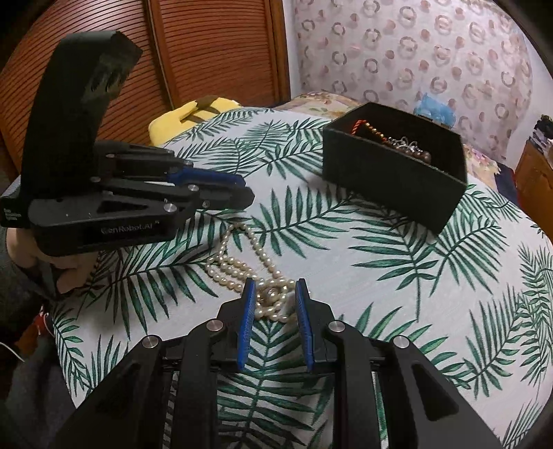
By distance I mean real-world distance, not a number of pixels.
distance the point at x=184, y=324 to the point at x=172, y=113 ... 66.3 centimetres.
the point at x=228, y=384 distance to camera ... 10.0 centimetres.
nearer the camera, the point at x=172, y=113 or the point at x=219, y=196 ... The point at x=219, y=196.
